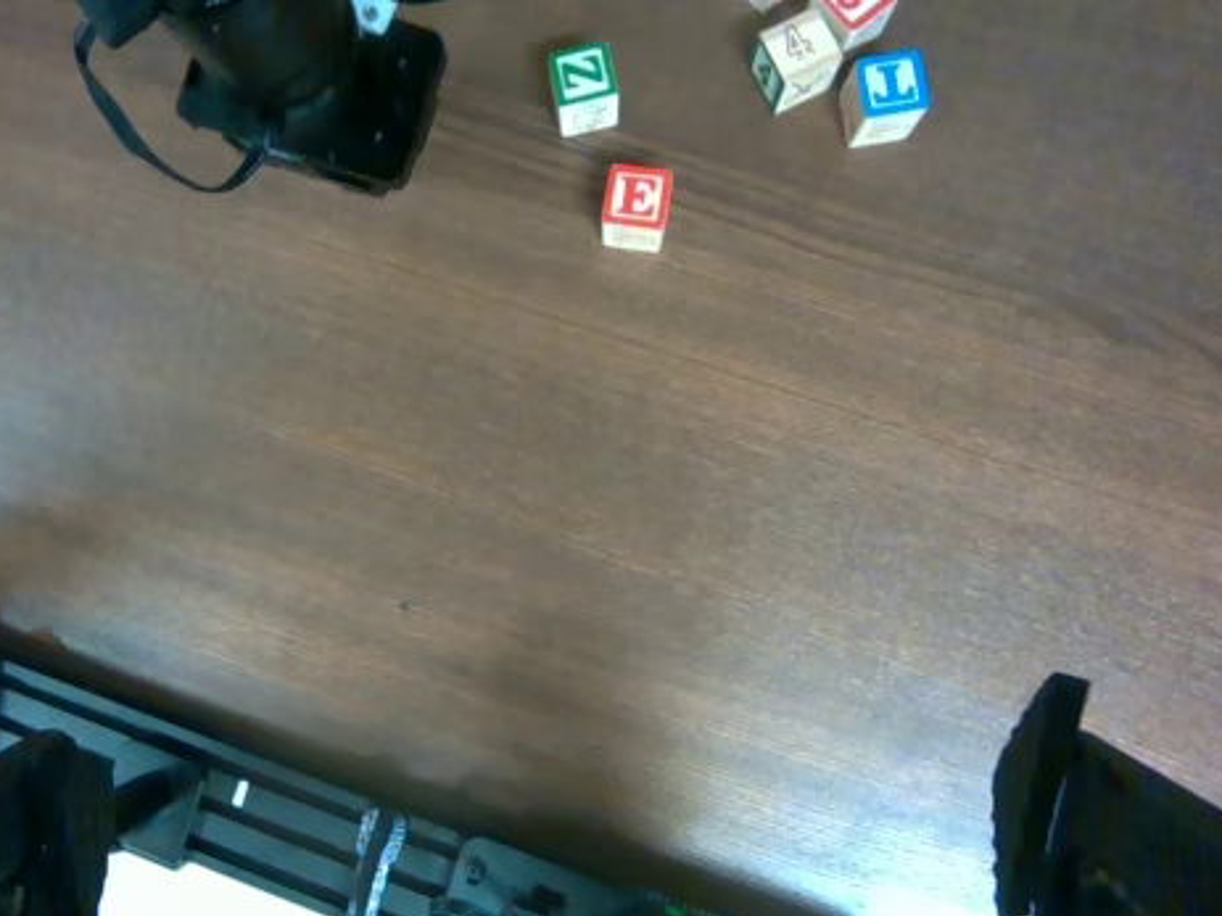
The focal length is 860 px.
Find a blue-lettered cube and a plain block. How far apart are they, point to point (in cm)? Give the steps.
Blue-lettered cube: at (882, 93), depth ≈ 40.5 cm
Plain block: at (795, 54), depth ≈ 41.2 cm
Gap in the image plane ≈ 4.5 cm
Depth gap = 41.2 - 40.5 = 0.7 cm
Total distance = sqrt(gap in the image plane^2 + depth gap^2) = sqrt(4.5^2 + 0.7^2) = 4.6 cm
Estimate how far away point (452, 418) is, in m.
0.442
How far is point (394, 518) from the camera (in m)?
0.439
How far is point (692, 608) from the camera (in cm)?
41.9
